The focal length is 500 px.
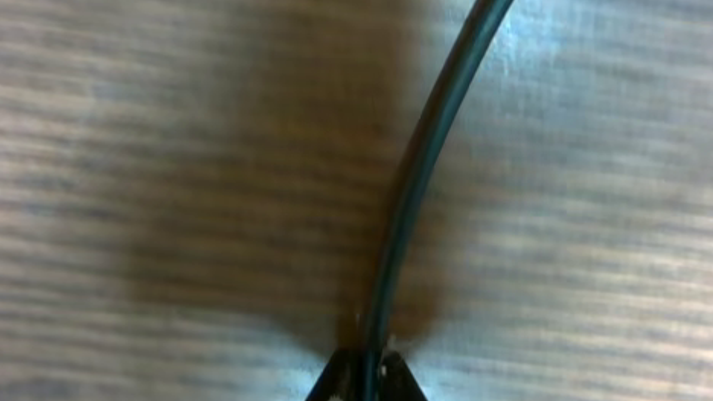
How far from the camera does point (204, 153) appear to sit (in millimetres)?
87

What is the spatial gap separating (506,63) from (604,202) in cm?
3.1

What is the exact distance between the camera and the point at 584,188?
0.284ft

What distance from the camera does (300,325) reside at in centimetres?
9.6

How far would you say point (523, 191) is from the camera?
8.7 cm

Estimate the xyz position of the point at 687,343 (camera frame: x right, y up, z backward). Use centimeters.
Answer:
(6.6, -2.8, -9.5)

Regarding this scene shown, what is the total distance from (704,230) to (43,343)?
128mm

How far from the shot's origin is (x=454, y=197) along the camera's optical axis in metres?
0.088

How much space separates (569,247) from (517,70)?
0.111ft

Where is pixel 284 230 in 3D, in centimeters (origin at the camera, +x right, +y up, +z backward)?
(-1.3, -0.6, -9.0)

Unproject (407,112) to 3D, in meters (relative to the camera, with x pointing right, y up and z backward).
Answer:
(0.009, 0.015, -0.083)

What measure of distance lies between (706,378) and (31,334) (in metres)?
0.135

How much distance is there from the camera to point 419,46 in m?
0.080

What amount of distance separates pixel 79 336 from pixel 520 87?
0.095 m

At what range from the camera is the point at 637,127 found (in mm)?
83

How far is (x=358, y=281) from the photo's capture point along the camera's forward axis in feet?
0.305

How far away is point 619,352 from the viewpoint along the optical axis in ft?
0.315
